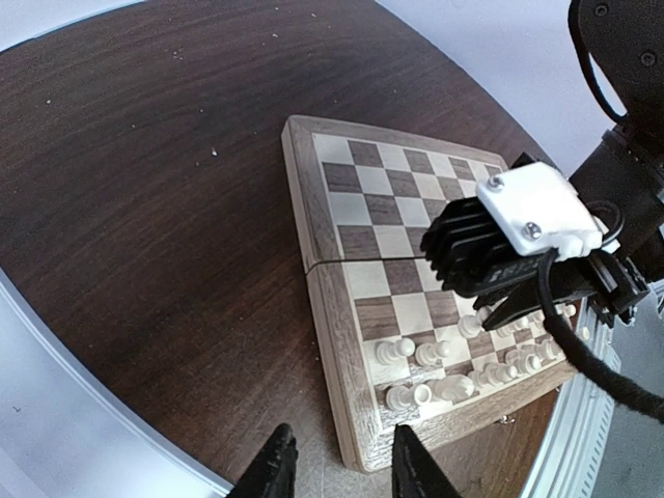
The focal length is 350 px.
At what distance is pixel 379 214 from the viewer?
0.278m

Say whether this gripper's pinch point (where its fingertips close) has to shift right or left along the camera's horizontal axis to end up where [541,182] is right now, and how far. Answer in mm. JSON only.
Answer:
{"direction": "right", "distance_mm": 86}

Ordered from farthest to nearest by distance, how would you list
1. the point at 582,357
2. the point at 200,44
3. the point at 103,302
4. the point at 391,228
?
the point at 200,44 → the point at 391,228 → the point at 103,302 → the point at 582,357

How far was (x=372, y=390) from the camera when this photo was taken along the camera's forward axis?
214 millimetres

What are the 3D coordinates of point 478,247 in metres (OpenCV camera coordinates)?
(0.050, -0.004, 0.120)

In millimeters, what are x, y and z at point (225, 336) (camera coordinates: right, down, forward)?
(-75, 50, 216)

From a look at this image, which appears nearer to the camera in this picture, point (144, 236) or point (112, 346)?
point (112, 346)

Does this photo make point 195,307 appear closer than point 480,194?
No

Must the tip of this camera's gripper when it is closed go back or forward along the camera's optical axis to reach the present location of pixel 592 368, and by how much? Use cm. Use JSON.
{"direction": "back", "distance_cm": 1.7}

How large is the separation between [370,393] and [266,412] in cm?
6.8

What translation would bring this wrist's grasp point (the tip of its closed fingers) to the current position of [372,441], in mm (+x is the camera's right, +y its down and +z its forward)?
(19, 61, 106)

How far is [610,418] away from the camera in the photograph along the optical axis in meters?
0.336

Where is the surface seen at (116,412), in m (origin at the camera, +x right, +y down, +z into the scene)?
(-0.135, 0.092, 0.166)

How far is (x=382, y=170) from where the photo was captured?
30.3cm

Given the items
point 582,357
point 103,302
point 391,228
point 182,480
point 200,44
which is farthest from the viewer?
point 200,44

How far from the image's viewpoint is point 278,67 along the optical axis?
1.152 feet

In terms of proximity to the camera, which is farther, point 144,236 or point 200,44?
point 200,44

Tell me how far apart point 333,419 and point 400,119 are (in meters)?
0.336

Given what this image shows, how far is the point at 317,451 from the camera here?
206mm

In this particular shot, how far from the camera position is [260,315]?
0.232 metres

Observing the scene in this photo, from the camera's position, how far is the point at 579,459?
286 millimetres

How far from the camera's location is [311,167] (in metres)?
0.271

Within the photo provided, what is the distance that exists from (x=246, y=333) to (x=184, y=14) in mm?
401

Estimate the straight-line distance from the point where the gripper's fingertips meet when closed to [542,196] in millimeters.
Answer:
119

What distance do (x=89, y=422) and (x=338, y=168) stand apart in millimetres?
260

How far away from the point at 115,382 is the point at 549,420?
388 millimetres

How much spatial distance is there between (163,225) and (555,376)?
0.376m
